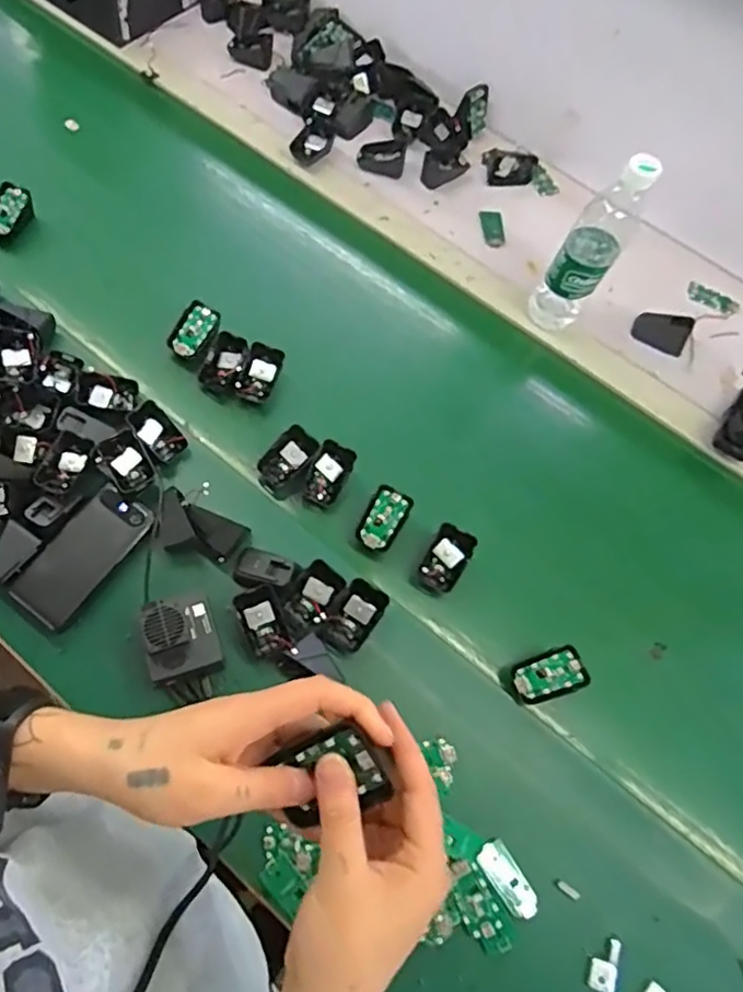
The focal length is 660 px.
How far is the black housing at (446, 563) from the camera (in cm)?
70.5
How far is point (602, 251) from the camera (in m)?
0.74
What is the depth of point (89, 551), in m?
0.68
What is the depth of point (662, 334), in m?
0.84
